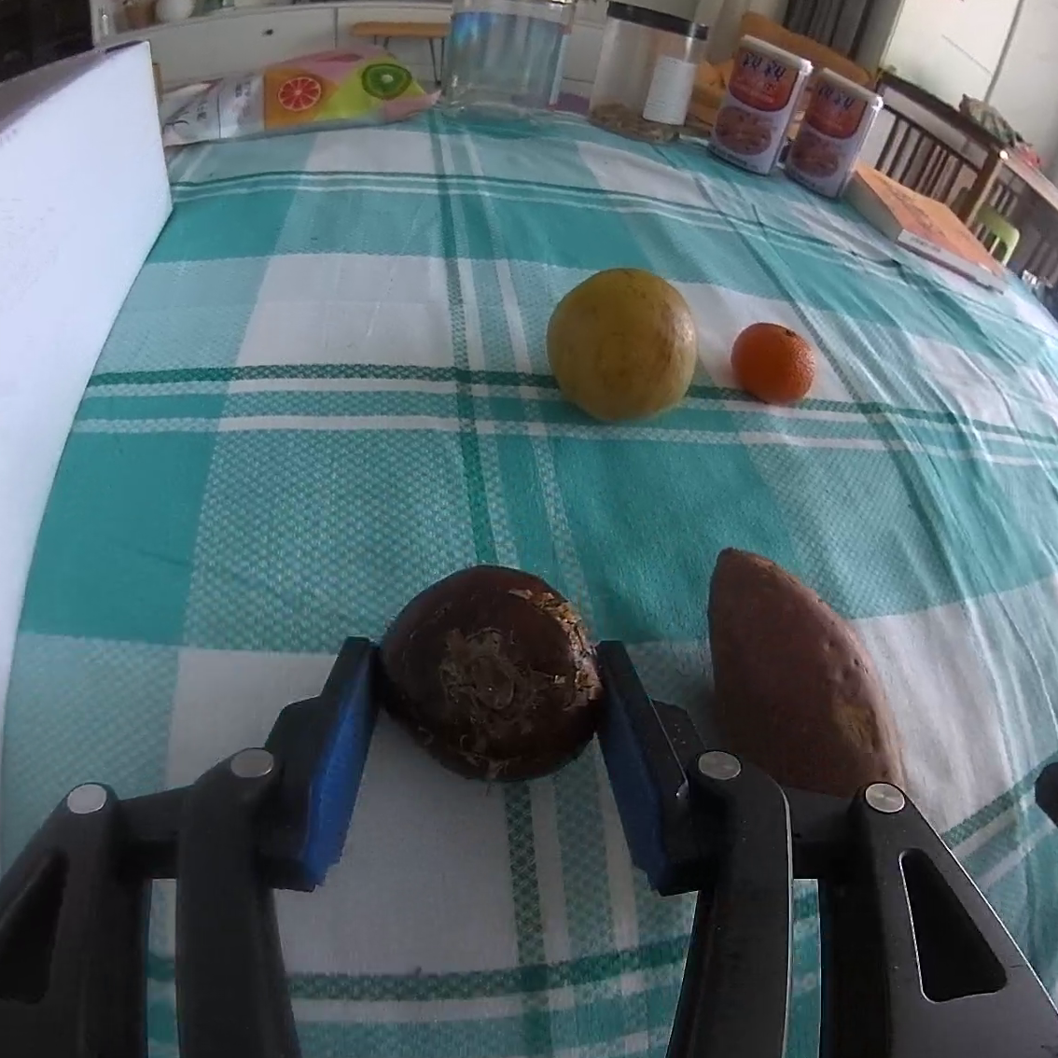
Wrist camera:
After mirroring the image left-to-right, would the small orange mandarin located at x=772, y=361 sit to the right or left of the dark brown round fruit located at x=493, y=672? Left
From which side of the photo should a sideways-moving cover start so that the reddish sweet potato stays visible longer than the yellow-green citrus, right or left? Left
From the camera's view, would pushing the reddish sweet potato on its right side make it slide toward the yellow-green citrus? Yes
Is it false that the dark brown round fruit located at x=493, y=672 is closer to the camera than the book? No
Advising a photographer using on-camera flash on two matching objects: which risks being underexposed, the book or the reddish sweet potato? The book
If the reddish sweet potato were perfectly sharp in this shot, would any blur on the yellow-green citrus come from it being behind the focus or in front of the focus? Behind the focus
